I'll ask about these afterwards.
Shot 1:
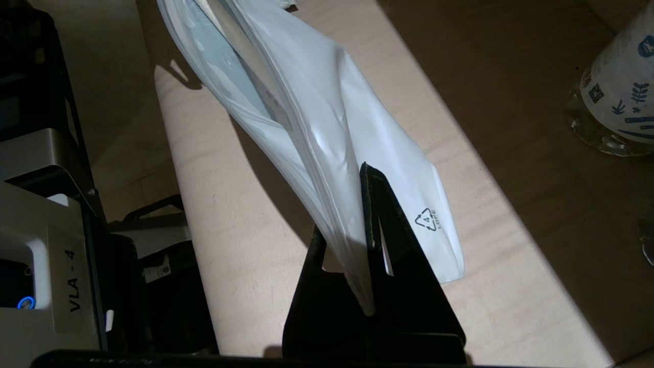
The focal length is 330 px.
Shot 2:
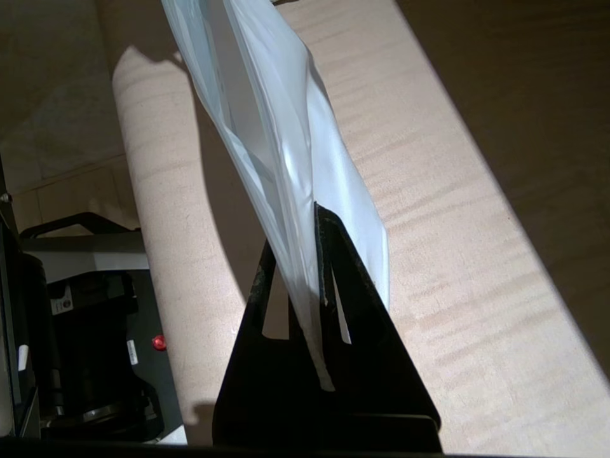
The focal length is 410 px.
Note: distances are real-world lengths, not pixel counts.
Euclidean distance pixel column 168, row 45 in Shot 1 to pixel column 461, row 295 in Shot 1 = 0.302 meters
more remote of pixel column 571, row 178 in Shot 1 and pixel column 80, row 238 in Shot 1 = pixel column 80, row 238 in Shot 1
